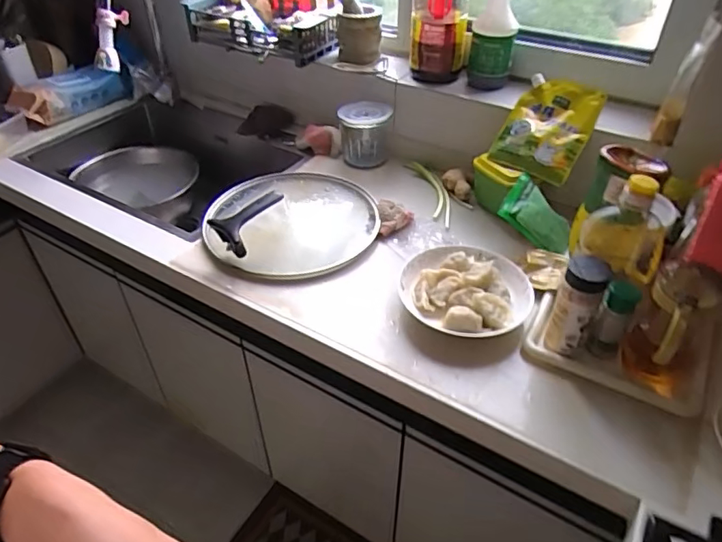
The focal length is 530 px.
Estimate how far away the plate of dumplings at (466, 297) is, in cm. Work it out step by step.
Endpoints: (398, 282), (534, 301)
Actual span ≈ 22.0 cm
Apparent span = √((534 - 398)² + (301 - 282)²) = 137 px
Depth = focal length × actual span / apparent span = 530 × 22.0 / 137 = 85.1 cm
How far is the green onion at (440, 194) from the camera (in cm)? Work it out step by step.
Endpoints: (415, 161), (449, 228)
Actual span ≈ 16.0 cm
Apparent span = √((449 - 415)² + (228 - 161)²) = 75 px
Depth = focal length × actual span / apparent span = 530 × 16.0 / 75 = 113.1 cm
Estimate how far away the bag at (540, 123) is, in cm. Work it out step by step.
Endpoints: (574, 82), (524, 172)
Actual span ≈ 19.4 cm
Apparent span = √((574 - 524)² + (172 - 82)²) = 103 px
Depth = focal length × actual span / apparent span = 530 × 19.4 / 103 = 99.8 cm
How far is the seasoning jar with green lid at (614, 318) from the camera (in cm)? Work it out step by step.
Endpoints: (630, 281), (597, 356)
Actual span ≈ 11.4 cm
Apparent span = √((630 - 597)² + (356 - 281)²) = 82 px
Depth = focal length × actual span / apparent span = 530 × 11.4 / 82 = 73.7 cm
